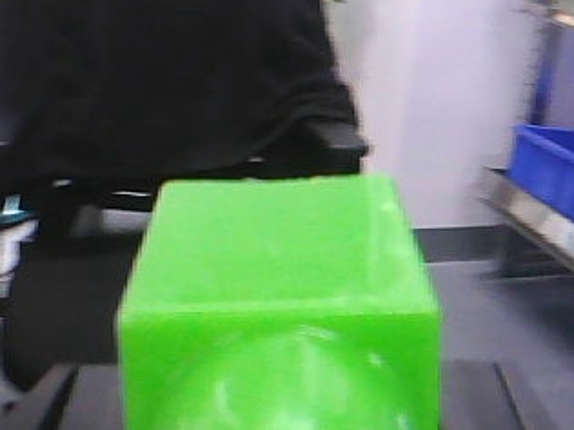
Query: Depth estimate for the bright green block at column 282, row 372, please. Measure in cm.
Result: 8.3
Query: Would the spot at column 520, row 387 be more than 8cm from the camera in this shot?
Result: Yes
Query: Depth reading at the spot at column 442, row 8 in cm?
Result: 230.7
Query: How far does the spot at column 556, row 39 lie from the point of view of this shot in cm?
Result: 235.4
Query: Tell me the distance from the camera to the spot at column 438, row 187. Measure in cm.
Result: 251.5
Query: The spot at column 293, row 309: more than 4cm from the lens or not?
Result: Yes
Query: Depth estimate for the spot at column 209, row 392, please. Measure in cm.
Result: 8.3
